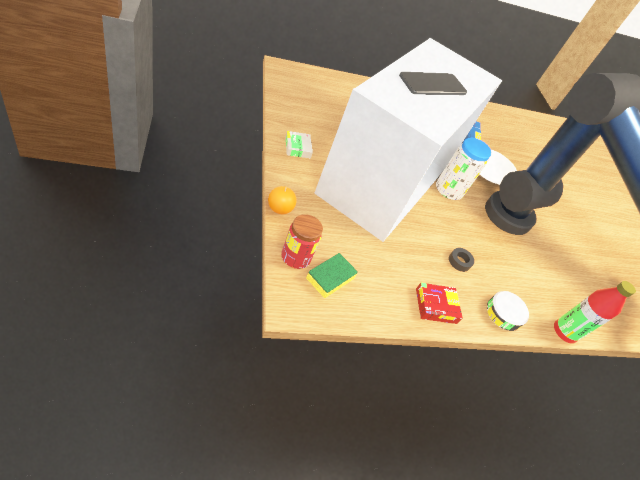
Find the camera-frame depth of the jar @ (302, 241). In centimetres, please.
89.1 centimetres
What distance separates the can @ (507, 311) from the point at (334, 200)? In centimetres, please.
45.2 centimetres
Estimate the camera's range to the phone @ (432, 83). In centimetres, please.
97.6 centimetres
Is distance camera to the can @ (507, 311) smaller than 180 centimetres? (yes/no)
yes
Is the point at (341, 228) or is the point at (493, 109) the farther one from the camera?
the point at (493, 109)
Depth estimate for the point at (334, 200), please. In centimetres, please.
108.8 centimetres
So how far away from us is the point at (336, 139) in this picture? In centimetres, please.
98.4 centimetres
